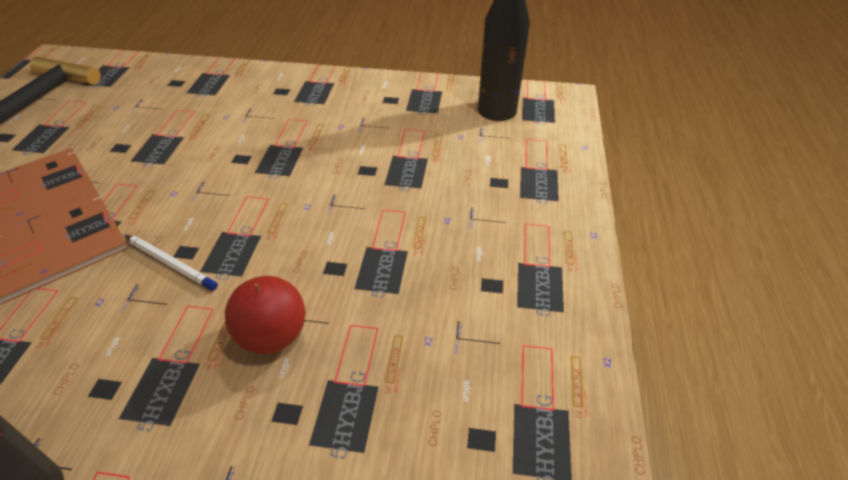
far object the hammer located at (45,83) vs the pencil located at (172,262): The hammer
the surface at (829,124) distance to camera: 85.4 inches
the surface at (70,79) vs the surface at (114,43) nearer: The surface at (70,79)
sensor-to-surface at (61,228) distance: 25.5 inches
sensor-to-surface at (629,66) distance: 97.5 inches
